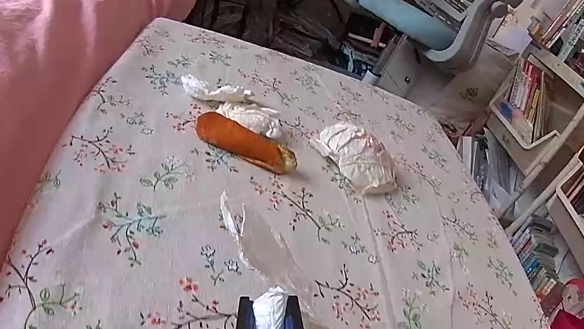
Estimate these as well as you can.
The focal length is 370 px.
<question>If this photo were turned upside down, would the paper ball show up to the left or right of the orange wrapper?
[A] right
[B] left</question>
<answer>B</answer>
<question>If you reflected this image in a mirror held along its bottom edge, would the reflection show the paper ball to the right or left of the orange wrapper?
[A] right
[B] left</question>
<answer>A</answer>
